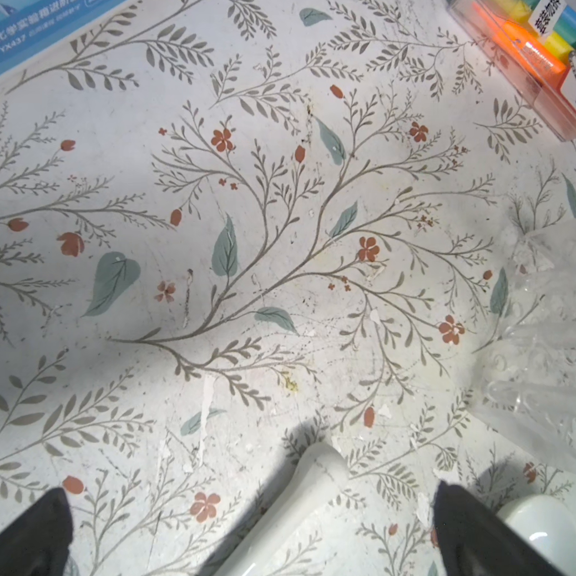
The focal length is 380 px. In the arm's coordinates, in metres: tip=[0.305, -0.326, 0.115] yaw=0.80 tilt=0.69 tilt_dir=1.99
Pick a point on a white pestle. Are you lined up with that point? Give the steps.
White pestle: pixel (273, 536)
Where the gripper would land if lowered straight down: (191, 437)
Error right in the image ~ 0.038 m
Error up in the image ~ -0.044 m
Image right, in the arm's axes = (cos(yaw), sin(yaw)) = (cos(0.80), sin(0.80)) = (0.697, 0.717)
Image up, in the arm's axes = (-sin(yaw), cos(yaw)) = (-0.717, 0.697)
Move = error right * image right + error up * image up = 0.038 * (0.697, 0.717) + (-0.044) * (-0.717, 0.697) = (0.058, -0.003) m
Target = tip + move = (0.305, -0.326) + (0.058, -0.003) = (0.363, -0.329) m
Length of the move = sqrt(0.058**2 + (-0.003)**2) = 0.058 m
Lined up (within 0.02 m)? 0.058 >= 0.02, so no
